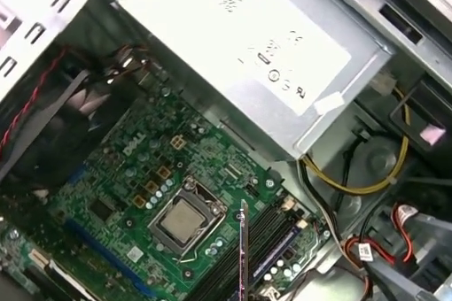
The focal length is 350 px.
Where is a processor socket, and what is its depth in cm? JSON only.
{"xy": [194, 212], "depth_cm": 33.2}
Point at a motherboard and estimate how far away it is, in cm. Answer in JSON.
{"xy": [128, 250], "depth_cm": 34.2}
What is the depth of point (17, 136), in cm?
19.3
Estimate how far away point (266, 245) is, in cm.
33.1
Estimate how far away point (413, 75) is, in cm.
20.3
